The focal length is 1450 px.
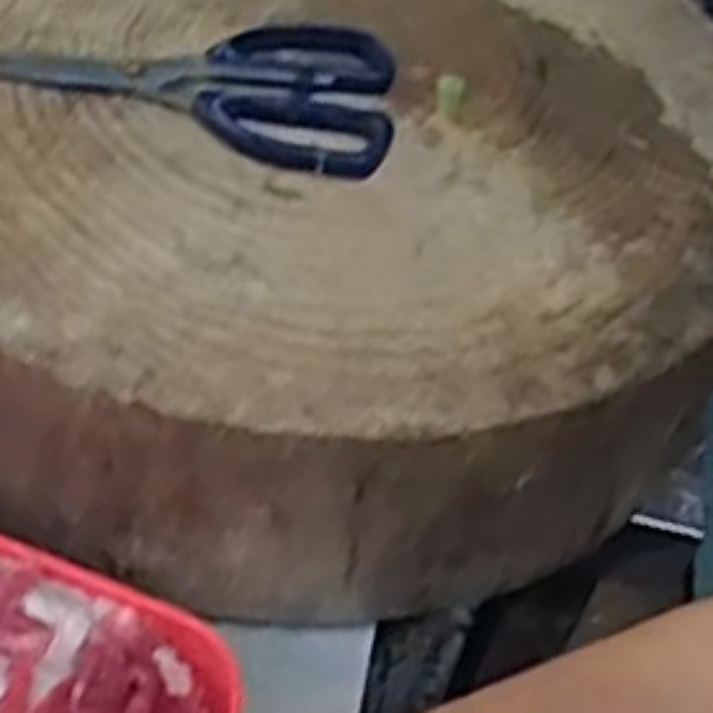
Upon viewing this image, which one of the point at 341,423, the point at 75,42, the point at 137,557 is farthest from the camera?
the point at 75,42

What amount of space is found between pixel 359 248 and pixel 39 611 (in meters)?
0.179

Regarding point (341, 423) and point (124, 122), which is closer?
point (341, 423)

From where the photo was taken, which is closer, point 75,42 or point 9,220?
point 9,220

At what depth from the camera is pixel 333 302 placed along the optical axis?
524mm

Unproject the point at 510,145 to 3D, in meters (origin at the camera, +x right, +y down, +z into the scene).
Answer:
(0.064, -0.088, 0.611)

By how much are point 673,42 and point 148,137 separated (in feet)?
0.856

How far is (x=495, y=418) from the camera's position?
0.495m

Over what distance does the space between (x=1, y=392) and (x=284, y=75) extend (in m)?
0.194

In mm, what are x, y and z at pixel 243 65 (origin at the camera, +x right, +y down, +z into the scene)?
(-47, -121, 603)

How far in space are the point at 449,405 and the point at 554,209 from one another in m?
0.126

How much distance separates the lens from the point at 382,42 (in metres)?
0.639

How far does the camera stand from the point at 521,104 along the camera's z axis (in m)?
0.632

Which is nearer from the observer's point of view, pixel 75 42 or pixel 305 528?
pixel 305 528

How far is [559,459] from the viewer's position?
0.527 metres

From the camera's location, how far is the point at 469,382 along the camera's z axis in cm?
50.6

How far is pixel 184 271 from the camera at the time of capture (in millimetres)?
527

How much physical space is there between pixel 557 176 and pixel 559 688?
1.002ft

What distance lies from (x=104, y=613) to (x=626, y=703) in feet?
0.799

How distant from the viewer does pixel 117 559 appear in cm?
54.0

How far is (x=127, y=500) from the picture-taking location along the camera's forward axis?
0.513m

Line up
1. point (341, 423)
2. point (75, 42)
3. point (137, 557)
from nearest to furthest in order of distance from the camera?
point (341, 423), point (137, 557), point (75, 42)

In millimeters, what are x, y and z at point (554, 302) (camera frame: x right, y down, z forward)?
(73, -20, 545)
